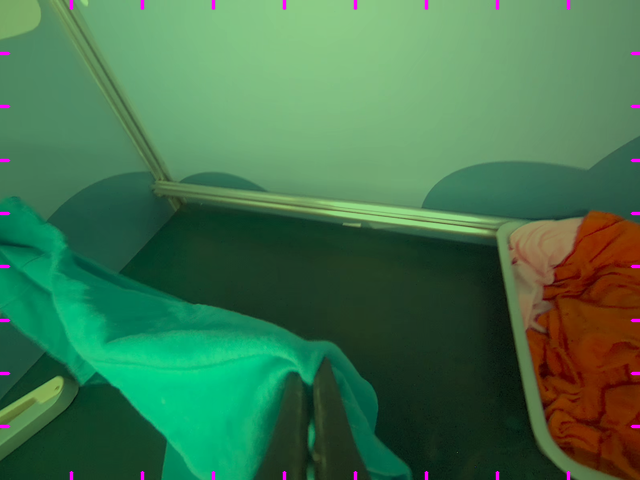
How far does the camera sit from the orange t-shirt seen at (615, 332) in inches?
14.5

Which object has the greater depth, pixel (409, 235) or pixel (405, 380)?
pixel (409, 235)

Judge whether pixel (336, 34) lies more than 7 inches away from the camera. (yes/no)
yes

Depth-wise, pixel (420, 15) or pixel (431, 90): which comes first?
pixel (420, 15)

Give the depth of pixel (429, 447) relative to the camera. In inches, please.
15.9

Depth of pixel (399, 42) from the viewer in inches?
16.3

